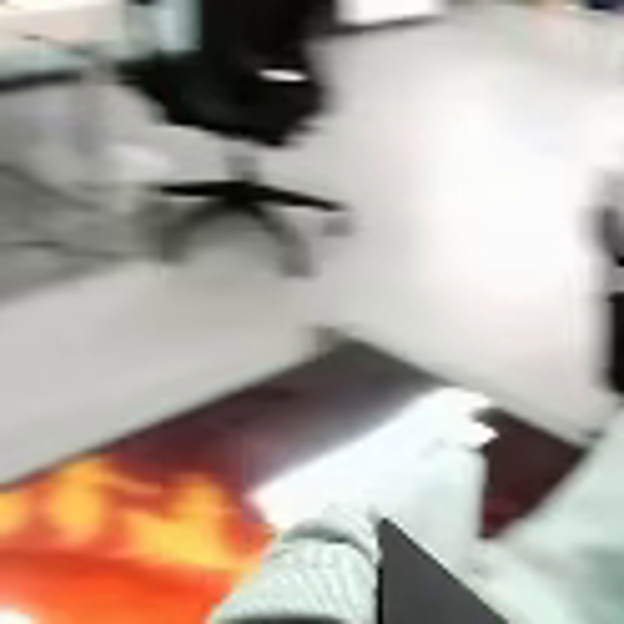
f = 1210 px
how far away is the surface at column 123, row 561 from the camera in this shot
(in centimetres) 111 cm
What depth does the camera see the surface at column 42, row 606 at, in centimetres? 105 cm
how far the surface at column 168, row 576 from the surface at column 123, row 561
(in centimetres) 5 cm
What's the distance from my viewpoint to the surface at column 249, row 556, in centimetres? 114 cm
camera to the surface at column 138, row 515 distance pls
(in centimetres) 118 cm
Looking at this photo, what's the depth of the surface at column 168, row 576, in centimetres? 110 cm
